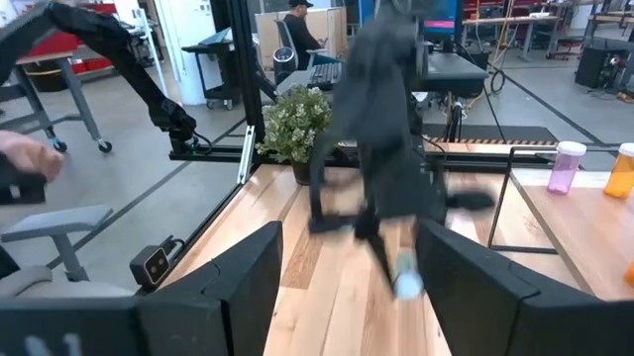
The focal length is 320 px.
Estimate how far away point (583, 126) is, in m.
3.09
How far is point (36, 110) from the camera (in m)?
3.32
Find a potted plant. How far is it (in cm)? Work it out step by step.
Location: (298, 118)
Edge pixels: (280, 162), (307, 89)
Apparent span = sqrt((307 - 280)^2 + (162 - 89)^2) = 78 px
Actual span: about 16.1 cm
Distance from the camera = focal length * actual span / apparent span = 320 * 16.1 / 78 = 66.1 cm
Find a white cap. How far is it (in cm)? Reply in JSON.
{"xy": [573, 148], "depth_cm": 37.0}
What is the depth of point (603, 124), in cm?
311.7
